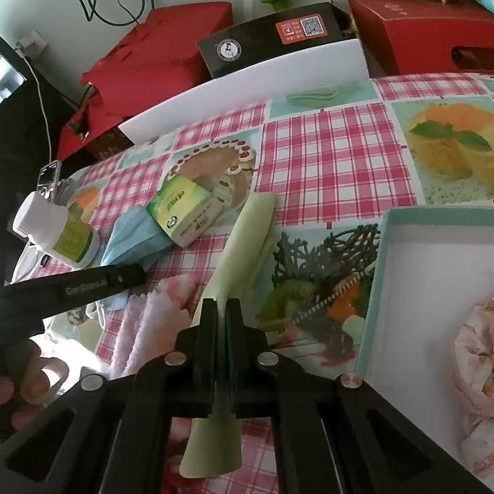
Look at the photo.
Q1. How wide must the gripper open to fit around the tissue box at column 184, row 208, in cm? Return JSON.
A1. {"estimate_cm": 4.4}

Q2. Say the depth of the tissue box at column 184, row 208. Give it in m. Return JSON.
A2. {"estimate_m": 0.203}

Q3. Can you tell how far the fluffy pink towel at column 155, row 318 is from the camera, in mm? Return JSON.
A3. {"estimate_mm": 153}

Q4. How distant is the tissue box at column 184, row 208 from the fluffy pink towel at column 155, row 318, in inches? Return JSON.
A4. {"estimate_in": 3.4}

